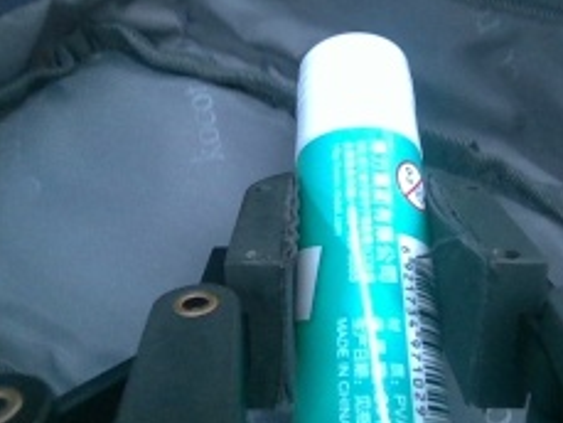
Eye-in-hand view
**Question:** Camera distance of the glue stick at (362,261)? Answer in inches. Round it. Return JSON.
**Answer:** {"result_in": 3}

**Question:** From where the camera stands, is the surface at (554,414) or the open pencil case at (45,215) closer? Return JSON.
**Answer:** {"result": "surface at (554,414)"}

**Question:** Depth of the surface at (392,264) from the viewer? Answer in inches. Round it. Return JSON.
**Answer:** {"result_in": 3}

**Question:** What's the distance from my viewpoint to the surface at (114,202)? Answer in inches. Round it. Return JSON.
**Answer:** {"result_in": 5}

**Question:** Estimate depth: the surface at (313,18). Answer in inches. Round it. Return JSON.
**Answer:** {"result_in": 6}

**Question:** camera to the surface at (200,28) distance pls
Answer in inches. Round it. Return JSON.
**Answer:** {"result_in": 6}

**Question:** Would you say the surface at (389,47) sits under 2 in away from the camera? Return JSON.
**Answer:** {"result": false}

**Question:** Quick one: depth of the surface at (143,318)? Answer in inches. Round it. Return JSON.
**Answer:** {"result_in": 5}

